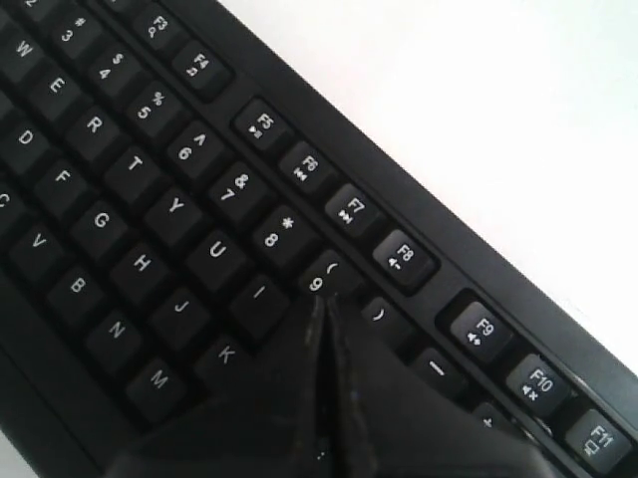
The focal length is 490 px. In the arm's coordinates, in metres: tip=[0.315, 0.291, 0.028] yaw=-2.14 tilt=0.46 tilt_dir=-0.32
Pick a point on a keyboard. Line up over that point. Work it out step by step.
Keyboard: pixel (186, 191)
Spot straight below the gripper: (330, 343)
Gap right in the picture ≈ -0.045 m
Gap up in the picture ≈ 0.044 m
Picture right, in the arm's axes = (cos(yaw), sin(yaw)) = (cos(-2.14), sin(-2.14)) = (-0.539, -0.842)
Picture up, in the arm's axes = (-sin(yaw), cos(yaw)) = (0.842, -0.539)
Move = gap right × picture right + gap up × picture up = -0.045 × (-0.539, -0.842) + 0.044 × (0.842, -0.539) = (0.061, 0.014) m
Goal = tip + move = (0.315, 0.291) + (0.061, 0.014) = (0.376, 0.305) m
Distance to move = √(0.061² + 0.014²) = 0.063 m
Lined up to begin with (within 0.02 m)? 0.063 ≥ 0.02, so no
